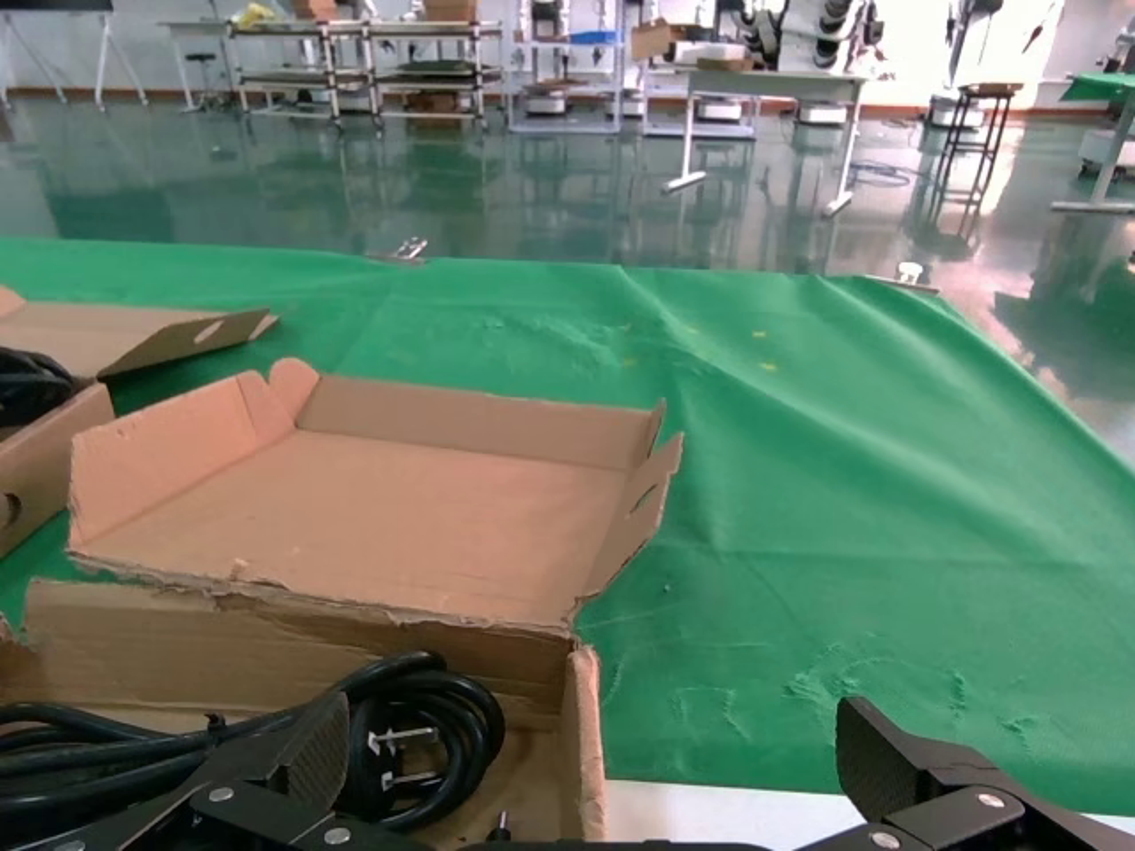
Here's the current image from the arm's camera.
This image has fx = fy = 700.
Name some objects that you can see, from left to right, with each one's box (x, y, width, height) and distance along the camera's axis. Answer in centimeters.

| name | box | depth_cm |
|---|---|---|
| green tablecloth | [0, 241, 1135, 573] | 39.3 |
| open cardboard box | [0, 287, 275, 270] | 56.3 |
| open cardboard box | [0, 360, 683, 487] | 33.3 |
| black power cable | [0, 651, 504, 189] | 22.7 |
| black power cable | [0, 346, 78, 81] | 36.4 |
| white folding table | [160, 20, 72, 92] | 504.8 |
| metal shelf rack | [227, 21, 153, 108] | 481.6 |
| metal shelf rack | [367, 21, 137, 112] | 471.6 |
| metal shelf rack | [504, 0, 122, 135] | 484.2 |
| open cardboard box | [630, 18, 44, 44] | 355.3 |
| white folding table | [665, 69, 202, 147] | 312.5 |
| black stool | [936, 83, 87, 112] | 390.1 |

